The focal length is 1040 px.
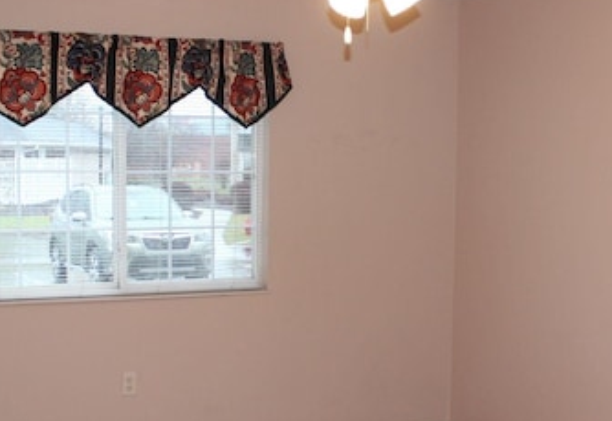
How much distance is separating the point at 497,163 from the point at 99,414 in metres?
2.35

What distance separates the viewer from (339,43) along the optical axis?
5330mm

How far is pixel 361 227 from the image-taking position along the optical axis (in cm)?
545

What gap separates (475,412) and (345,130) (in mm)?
1654

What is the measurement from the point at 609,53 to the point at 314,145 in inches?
58.8

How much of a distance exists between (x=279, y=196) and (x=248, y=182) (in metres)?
0.18

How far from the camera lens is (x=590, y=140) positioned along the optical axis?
4760 millimetres

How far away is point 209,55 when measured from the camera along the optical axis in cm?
501

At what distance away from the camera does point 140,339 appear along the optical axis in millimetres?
4976

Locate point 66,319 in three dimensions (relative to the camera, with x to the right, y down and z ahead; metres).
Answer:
(-1.12, 0.51, 4.82)

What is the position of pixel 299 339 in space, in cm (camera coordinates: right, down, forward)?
(-3, 66, 532)

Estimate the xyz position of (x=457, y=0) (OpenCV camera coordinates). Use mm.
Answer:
(799, -1109, 5573)

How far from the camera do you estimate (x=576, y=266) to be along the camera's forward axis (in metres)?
4.86

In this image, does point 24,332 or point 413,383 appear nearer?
point 24,332

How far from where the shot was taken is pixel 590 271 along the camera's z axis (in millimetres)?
4766

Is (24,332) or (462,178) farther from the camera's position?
(462,178)

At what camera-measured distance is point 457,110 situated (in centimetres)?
565

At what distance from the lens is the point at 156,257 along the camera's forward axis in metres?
5.07

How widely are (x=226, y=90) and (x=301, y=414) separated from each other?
170cm

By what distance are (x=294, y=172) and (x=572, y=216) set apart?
4.51 ft
